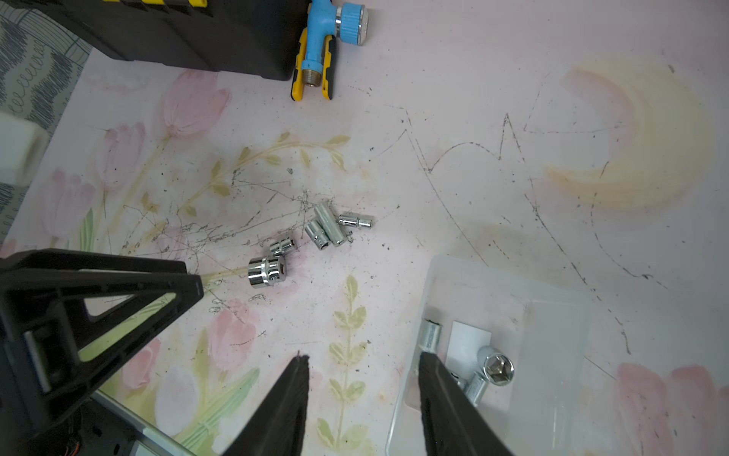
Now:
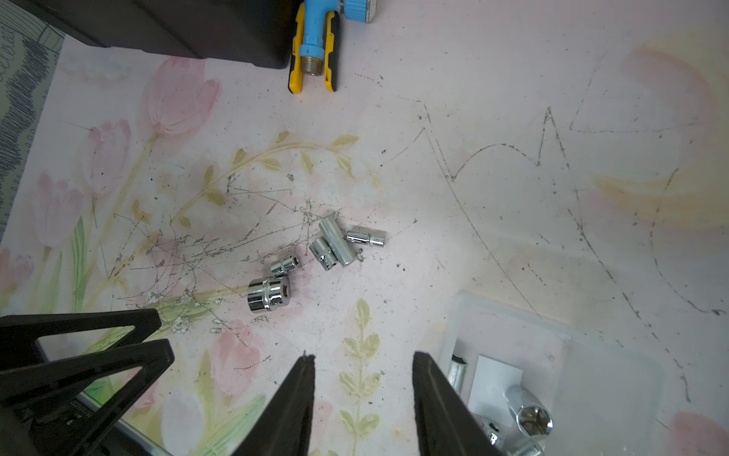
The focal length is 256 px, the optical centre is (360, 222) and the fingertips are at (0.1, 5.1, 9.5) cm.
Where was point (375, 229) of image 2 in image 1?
[364, 214]
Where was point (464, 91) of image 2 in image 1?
[438, 100]
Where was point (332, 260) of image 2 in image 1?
[325, 240]
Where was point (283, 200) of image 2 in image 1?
[283, 190]
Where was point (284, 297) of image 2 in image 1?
[281, 274]
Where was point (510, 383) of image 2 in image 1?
[480, 345]
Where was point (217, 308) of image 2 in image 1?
[217, 288]
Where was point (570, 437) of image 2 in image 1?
[528, 385]
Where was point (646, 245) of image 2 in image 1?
[588, 223]
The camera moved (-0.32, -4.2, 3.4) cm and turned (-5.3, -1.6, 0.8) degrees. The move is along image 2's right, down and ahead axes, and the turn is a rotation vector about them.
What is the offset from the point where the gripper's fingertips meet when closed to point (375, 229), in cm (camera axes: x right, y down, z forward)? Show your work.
Same point in image 1: (364, 214)
Lens distortion: small
Corrected for the turn = (364, 214) rotated by (5.3, 1.6, -0.8) degrees = (371, 190)
Disparity in y = 190 − 229 = -39 px
Pixels from centre = 190 − 222 = -32 px
Depth = (focal length × move down − pixels from centre × move ahead) ÷ disparity = (256 × (-4.2) − (-32) × 3.4) ÷ (-39) = (-1075.2 − (-108.8)) ÷ (-39) = -966.4 ÷ (-39) = 24.8 cm
Right of the camera = (x − centre x) × depth ÷ focal length = (375 − 360) × 24.8 ÷ 256 = 1.5 cm
Down from the camera = (y − centre y) × depth ÷ focal length = (229 − 222) × 24.8 ÷ 256 = 0.7 cm
Offset = (right, down, depth) − fingertips = (1.5, 0.7, 24.8) − (0.1, 5.1, 9.5) = (1.4, -4.4, 15.3) cm
Between the fingers? no
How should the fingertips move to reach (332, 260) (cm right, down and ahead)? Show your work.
Same point in image 1: (325, 240)
Lens distortion: small
Corrected for the turn = (325, 240) rotated by (5.3, 1.6, -0.8) degrees = (332, 217)
Disparity in y = 217 − 260 = -43 px
Pixels from centre = 217 − 222 = -5 px
Depth = (focal length × move down − pixels from centre × move ahead) ÷ disparity = (256 × (-4.2) − (-5) × 3.4) ÷ (-43) = (-1075.2 − (-17)) ÷ (-43) = -1058.2 ÷ (-43) = 24.6 cm
Right of the camera ≈ -2.7 cm
Down from the camera ≈ 3.4 cm
Offset = (right, down, depth) − fingertips = (-2.7, 3.4, 24.6) − (0.1, 5.1, 9.5) = (-2.8, -1.7, 15.1) cm
Between the fingers? no
